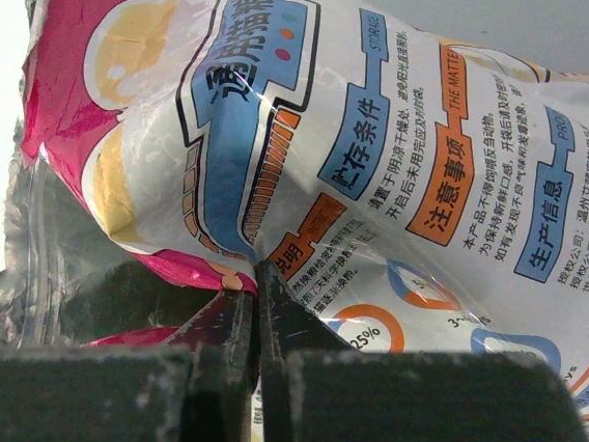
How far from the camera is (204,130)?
108 millimetres

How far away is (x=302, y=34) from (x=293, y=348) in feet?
0.27

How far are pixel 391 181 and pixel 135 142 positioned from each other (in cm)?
6.7

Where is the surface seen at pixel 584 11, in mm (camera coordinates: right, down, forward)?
(182, -132, 293)

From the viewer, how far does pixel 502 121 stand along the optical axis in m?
0.14

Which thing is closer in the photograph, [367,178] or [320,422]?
[320,422]

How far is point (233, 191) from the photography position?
11.3cm

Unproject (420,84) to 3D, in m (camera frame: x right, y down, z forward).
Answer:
(0.035, -0.038, 0.128)

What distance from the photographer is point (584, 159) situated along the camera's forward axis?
14.6cm

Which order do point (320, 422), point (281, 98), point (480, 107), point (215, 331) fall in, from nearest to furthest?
point (320, 422) → point (215, 331) → point (281, 98) → point (480, 107)

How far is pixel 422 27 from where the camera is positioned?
0.32 metres

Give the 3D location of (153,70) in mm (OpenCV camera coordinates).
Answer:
(-38, -41, 118)

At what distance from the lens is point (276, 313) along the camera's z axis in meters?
0.10

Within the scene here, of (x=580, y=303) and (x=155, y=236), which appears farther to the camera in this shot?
(x=580, y=303)

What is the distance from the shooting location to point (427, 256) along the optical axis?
0.435 feet

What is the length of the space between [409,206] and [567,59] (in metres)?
0.25

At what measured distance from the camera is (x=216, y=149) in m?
0.11

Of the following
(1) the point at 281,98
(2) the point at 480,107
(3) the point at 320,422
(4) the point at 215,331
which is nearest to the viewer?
(3) the point at 320,422

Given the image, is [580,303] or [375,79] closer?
[375,79]

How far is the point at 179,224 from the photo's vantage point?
11.6 cm

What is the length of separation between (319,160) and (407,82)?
3.6 centimetres

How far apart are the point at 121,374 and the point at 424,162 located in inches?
4.18

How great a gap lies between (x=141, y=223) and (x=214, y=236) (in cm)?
1.9
